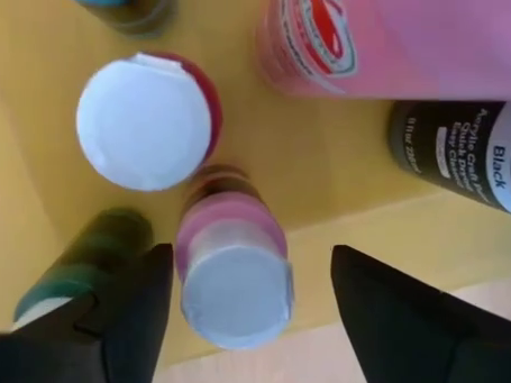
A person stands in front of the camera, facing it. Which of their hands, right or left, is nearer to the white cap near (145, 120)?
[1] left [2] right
2
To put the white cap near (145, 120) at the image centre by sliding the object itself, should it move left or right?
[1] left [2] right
2
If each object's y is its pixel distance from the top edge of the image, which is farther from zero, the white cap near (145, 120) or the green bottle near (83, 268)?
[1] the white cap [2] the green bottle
2
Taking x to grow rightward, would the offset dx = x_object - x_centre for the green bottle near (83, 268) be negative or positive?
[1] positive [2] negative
2
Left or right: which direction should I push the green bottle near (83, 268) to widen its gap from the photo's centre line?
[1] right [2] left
2
